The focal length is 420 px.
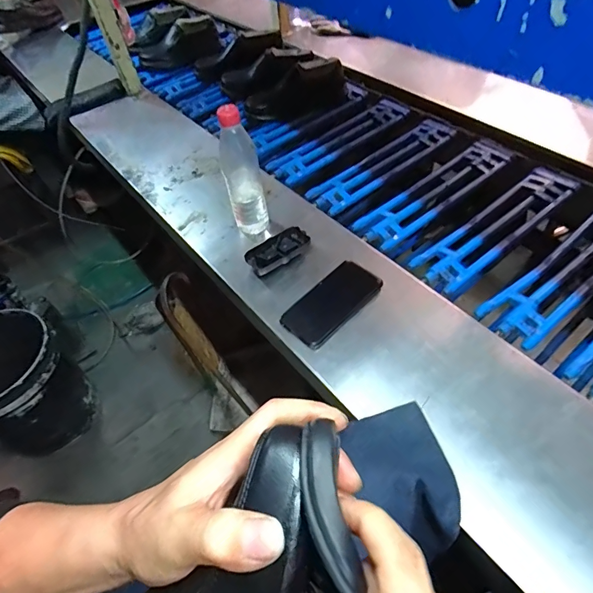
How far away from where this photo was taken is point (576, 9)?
30.0cm

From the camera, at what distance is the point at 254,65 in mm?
1163

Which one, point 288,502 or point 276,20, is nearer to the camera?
point 288,502

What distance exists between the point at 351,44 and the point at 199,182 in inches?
31.61

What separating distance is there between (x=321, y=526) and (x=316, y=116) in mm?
1062

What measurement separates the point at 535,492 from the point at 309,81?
0.997 m

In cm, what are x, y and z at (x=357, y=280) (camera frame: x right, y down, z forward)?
(9.7, -2.6, 67.0)

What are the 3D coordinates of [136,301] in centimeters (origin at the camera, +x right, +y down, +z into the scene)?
(-64.7, 2.2, 168.8)

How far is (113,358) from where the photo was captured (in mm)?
1589

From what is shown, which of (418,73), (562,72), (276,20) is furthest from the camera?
(276,20)

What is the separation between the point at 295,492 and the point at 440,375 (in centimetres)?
41.0

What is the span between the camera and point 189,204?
2.805 feet

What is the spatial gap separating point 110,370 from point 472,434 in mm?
1410

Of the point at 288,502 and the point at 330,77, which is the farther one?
the point at 330,77

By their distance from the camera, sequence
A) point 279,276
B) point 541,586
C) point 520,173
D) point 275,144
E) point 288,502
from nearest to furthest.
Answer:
point 288,502 → point 541,586 → point 279,276 → point 520,173 → point 275,144

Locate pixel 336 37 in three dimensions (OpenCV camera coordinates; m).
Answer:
(0.129, -0.841, 1.357)

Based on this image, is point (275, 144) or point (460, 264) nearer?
point (460, 264)

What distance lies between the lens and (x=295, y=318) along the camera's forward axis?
0.627m

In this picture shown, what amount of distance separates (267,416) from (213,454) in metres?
0.037

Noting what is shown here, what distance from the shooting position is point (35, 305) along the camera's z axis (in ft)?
4.638

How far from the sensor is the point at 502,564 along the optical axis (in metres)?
0.433

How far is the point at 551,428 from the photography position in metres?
0.508

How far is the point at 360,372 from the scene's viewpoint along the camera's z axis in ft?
1.898
